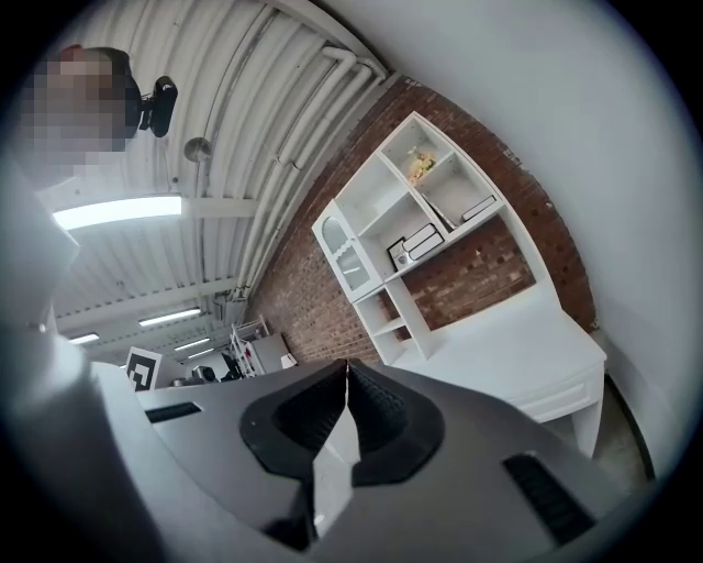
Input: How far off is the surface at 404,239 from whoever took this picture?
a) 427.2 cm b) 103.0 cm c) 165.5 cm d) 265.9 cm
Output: b)
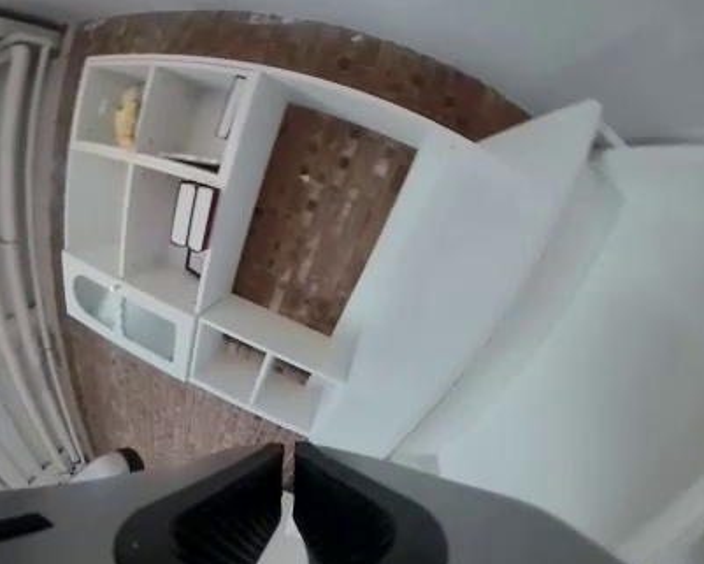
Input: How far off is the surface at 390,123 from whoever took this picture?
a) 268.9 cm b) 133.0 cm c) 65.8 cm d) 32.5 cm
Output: c)
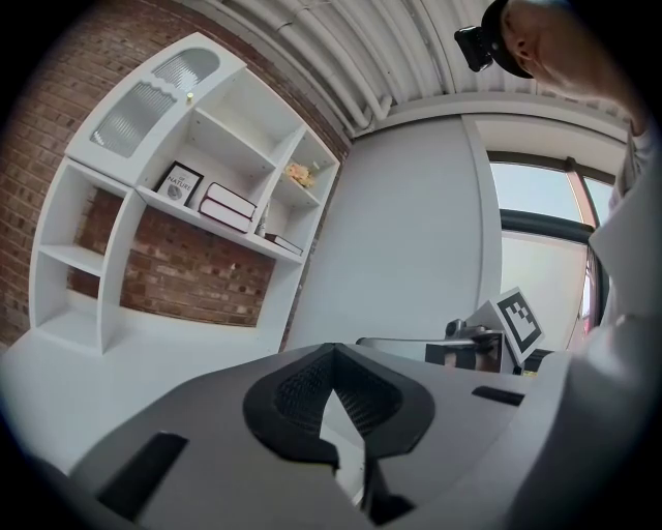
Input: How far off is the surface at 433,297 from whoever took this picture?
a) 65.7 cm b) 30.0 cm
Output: a)
